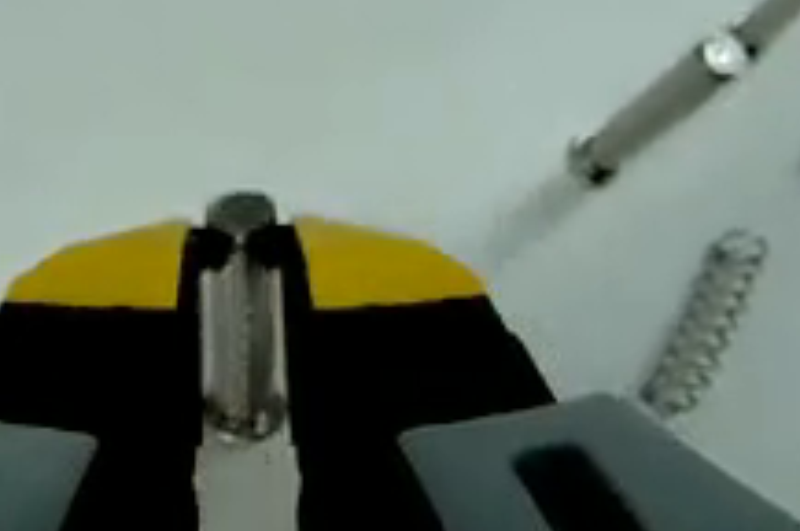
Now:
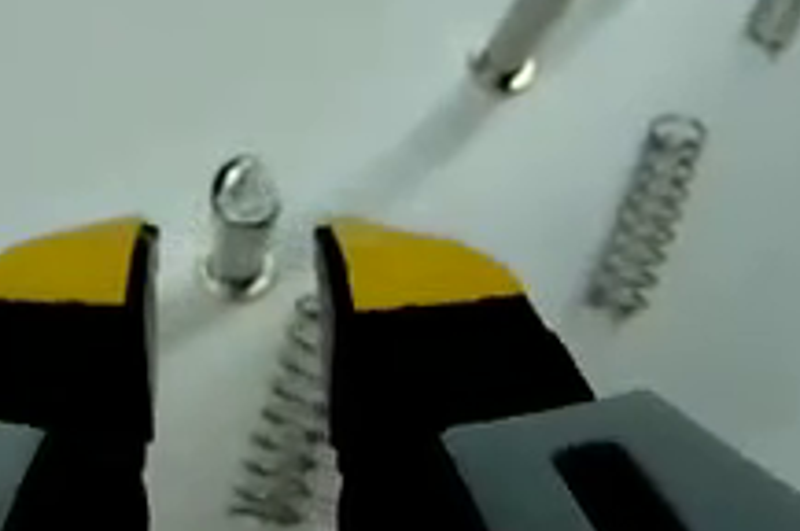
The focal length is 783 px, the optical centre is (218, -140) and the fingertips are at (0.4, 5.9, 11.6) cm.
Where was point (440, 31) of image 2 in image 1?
[542, 114]
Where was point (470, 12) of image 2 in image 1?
[570, 101]
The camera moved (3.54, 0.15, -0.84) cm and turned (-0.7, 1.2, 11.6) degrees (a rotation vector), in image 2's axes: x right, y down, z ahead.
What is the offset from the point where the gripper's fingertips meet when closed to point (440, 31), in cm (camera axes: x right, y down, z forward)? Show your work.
Same point in image 1: (542, 114)
Lens distortion: too large to triangulate
Depth ≈ 19.8 cm
Right of the camera ≈ 5.9 cm
Down from the camera ≈ 4.5 cm
From the fingertips = (right, down, depth) - fingertips = (5.9, 4.5, 19.8) - (0.4, 5.9, 11.6) = (5.5, -1.4, 8.2) cm
Between the fingers? no
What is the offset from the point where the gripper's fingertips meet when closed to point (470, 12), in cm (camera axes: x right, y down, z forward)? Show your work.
Same point in image 1: (570, 101)
Lens distortion: too large to triangulate
Depth ≈ 20.2 cm
Right of the camera ≈ 6.8 cm
Down from the camera ≈ 4.1 cm
From the fingertips = (right, down, depth) - fingertips = (6.8, 4.1, 20.2) - (0.4, 5.9, 11.6) = (6.4, -1.8, 8.6) cm
Between the fingers? no
